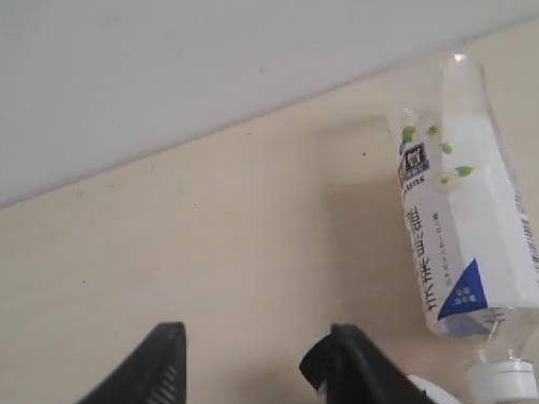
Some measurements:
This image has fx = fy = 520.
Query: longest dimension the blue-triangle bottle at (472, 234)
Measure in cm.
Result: About 19.0 centimetres
